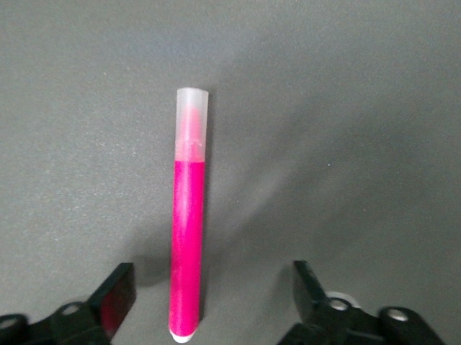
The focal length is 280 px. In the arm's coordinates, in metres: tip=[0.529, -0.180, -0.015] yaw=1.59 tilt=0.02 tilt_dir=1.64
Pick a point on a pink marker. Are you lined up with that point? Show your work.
Pink marker: pixel (187, 215)
Where the gripper would land: (215, 280)
Gap right in the image ≈ -0.012 m
Gap up in the image ≈ 0.043 m
Image right, in the arm's axes = (cos(yaw), sin(yaw)) = (cos(1.59), sin(1.59)) = (-0.019, 1.000)
Image up, in the arm's axes = (-sin(yaw), cos(yaw)) = (-1.000, -0.019)
Move = gap right × image right + gap up × image up = -0.012 × (-0.019, 1.000) + 0.043 × (-1.000, -0.019) = (-0.043, -0.013) m
New position = tip + move = (0.529, -0.180) + (-0.043, -0.013) = (0.486, -0.193) m
Distance to move = √((-0.043)² + (-0.013)²) = 0.045 m
Lined up (within 0.02 m)? 0.045 ≥ 0.02, so no
